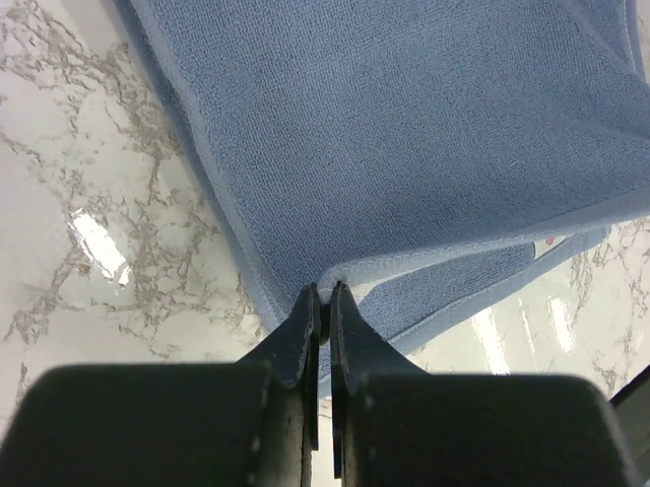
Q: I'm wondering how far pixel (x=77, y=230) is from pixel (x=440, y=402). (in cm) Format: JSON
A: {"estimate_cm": 16.8}
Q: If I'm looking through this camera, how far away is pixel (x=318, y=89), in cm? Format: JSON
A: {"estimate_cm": 18.1}
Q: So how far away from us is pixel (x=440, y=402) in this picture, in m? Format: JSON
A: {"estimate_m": 0.033}
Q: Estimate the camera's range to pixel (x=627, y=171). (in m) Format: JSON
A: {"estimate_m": 0.220}
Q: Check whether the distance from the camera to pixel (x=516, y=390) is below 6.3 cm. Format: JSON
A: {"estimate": true}
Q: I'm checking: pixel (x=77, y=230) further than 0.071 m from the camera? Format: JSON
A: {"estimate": true}
